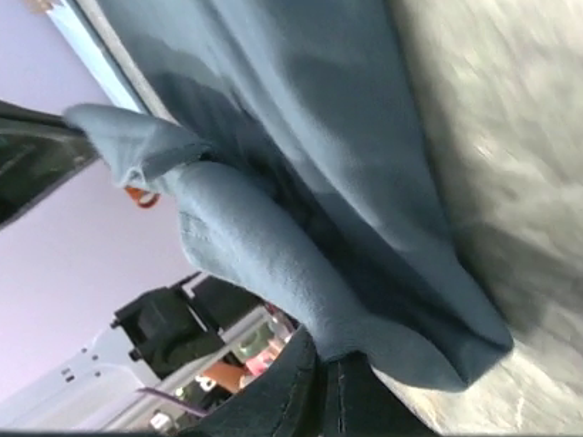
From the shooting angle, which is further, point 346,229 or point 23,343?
point 23,343

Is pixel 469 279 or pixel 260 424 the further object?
pixel 469 279

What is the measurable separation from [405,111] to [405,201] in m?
0.020

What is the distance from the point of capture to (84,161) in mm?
317

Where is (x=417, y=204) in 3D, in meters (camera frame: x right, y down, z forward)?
(0.029, -0.003, 0.126)

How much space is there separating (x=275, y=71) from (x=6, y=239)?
0.797 metres

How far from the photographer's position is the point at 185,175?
19.6 cm

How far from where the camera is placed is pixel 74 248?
0.849 m

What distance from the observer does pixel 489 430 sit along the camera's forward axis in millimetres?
231

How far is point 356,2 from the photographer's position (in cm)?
10.2

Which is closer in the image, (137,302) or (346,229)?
(346,229)

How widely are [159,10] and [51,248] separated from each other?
684mm

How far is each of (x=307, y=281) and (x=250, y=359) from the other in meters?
0.978

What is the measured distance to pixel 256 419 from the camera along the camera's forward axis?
0.270 ft

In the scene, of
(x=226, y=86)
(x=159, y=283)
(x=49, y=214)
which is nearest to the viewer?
(x=226, y=86)

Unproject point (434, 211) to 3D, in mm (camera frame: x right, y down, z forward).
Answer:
(34, -2, 130)

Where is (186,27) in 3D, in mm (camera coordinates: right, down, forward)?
(-38, -69, 216)

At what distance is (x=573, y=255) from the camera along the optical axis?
103 millimetres

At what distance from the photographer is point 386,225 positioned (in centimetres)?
12.6

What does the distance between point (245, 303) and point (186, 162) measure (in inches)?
17.03

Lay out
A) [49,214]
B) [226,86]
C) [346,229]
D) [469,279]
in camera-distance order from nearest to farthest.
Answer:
[469,279], [346,229], [226,86], [49,214]

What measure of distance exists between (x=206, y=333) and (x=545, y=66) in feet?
1.815

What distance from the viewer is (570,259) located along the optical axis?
0.343 feet
